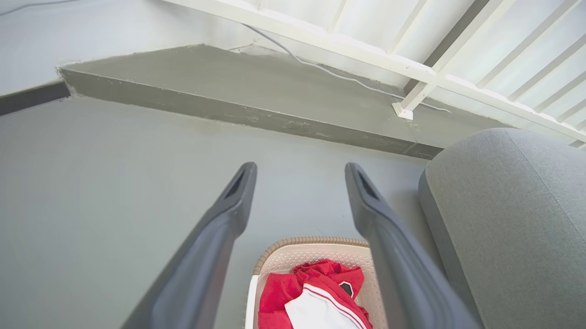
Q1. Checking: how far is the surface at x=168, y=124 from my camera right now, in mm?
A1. Depth: 573 millimeters.

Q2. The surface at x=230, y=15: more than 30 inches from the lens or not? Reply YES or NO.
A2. NO

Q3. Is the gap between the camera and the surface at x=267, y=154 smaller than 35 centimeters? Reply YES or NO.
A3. NO

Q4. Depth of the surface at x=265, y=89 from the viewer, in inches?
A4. Maybe 26 inches.

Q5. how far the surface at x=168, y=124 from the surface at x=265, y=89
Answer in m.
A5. Estimated: 0.28 meters.

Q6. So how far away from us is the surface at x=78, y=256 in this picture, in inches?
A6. Roughly 14 inches.

